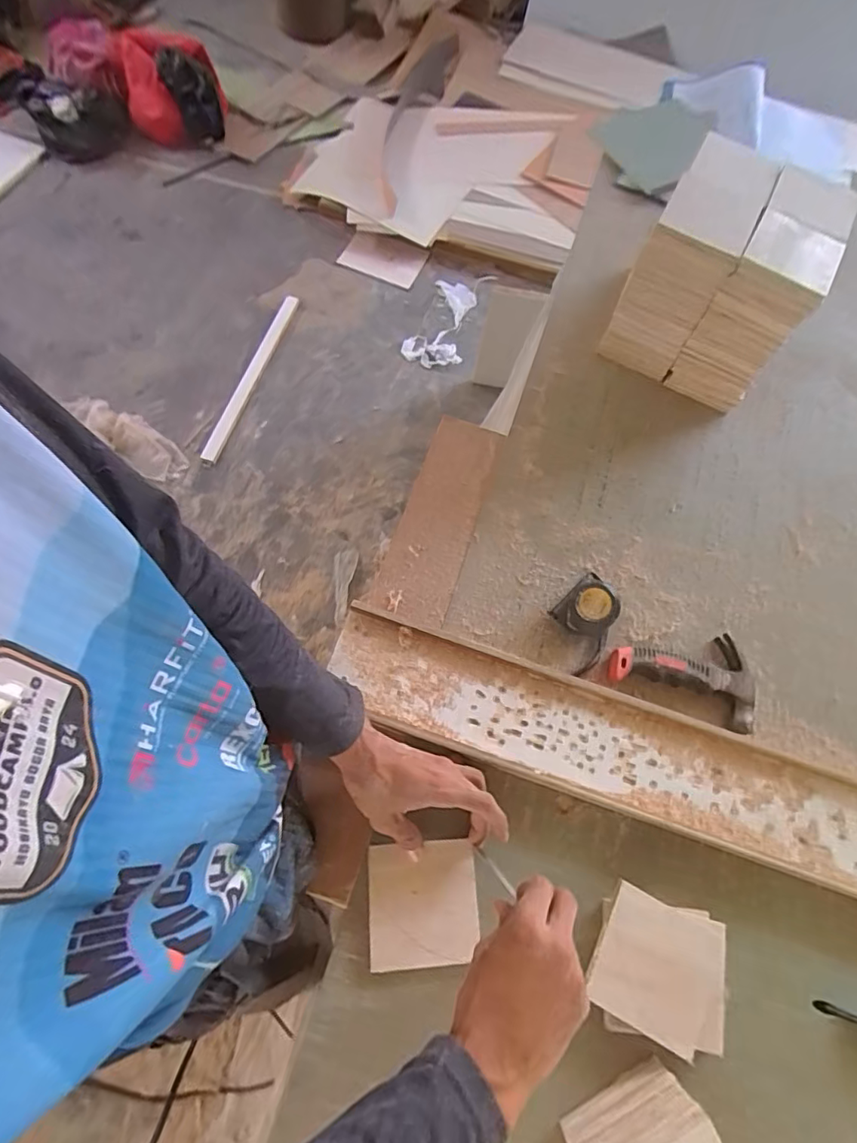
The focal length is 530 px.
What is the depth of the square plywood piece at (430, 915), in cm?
49.5
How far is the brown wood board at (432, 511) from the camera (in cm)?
66.4
